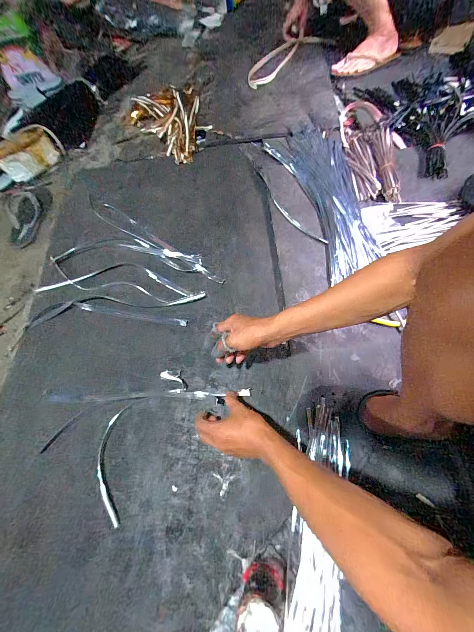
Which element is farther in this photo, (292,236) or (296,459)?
(292,236)

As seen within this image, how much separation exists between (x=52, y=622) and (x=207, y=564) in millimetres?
264

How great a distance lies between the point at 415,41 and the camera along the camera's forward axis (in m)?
0.954

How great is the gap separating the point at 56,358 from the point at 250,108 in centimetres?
114.2

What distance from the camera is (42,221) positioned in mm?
874

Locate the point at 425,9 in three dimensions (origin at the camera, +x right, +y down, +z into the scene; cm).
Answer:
(64.6, -105.1, 91.6)

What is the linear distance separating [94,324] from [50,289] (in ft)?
0.593

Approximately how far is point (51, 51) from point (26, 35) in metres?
0.099

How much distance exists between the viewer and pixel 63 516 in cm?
50.6

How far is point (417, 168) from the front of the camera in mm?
737

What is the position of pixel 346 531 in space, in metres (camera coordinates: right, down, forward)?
(0.103, 0.203, 0.252)

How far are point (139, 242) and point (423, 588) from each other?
79.2cm

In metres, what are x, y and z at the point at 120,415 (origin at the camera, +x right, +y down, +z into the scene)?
(-0.253, 0.216, 0.578)

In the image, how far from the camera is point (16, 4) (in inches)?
41.72

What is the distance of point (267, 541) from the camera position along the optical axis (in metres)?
0.457

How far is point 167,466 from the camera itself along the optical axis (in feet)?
1.716

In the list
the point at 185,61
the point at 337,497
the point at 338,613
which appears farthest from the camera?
the point at 185,61

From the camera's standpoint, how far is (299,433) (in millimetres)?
533

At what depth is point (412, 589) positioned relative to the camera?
0.198 metres

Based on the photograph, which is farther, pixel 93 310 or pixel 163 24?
pixel 163 24

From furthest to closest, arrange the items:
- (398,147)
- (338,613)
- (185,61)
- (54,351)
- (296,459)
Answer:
(185,61) → (398,147) → (54,351) → (338,613) → (296,459)

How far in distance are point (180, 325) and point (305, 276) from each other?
0.336 meters

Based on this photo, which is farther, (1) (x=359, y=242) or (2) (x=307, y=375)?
(1) (x=359, y=242)
